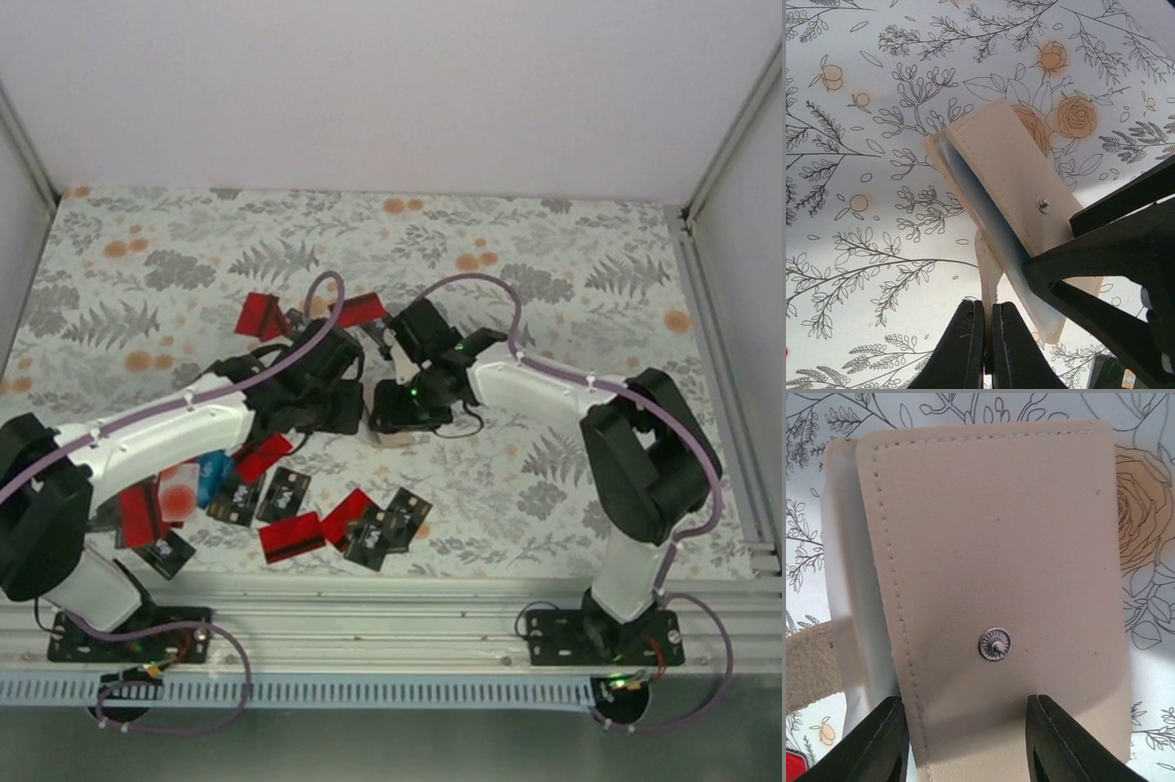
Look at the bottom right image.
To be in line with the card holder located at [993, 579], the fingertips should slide 0.5cm right.
